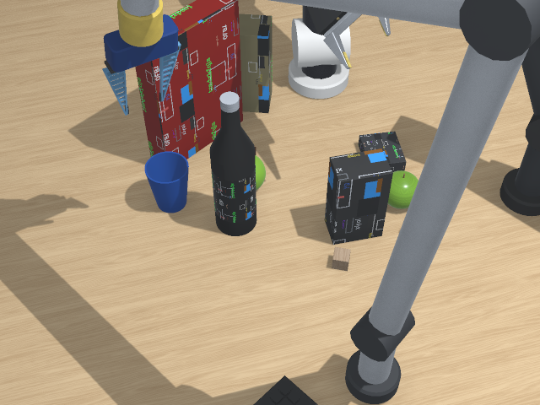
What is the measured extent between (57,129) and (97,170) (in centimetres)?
15.1

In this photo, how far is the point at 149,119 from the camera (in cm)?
142.8

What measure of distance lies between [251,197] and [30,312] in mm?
422

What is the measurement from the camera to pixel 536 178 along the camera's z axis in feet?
4.506

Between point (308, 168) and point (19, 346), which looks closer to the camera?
point (19, 346)

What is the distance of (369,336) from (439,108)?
0.718m

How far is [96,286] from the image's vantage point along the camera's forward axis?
132.5 cm

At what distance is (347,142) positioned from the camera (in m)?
1.554

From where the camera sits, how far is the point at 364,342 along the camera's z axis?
107.5 cm

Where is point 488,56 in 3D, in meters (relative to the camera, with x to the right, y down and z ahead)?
(0.182, -0.122, 0.638)

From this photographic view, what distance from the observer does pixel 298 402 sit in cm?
116.5

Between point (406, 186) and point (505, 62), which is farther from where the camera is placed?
point (406, 186)

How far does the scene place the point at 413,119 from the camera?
159.7cm

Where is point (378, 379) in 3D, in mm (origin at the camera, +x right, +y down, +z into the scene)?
(164, 267, 1153)

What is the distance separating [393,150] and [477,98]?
31.96 inches

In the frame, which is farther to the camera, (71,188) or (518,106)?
(518,106)

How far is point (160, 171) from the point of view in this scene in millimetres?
1425
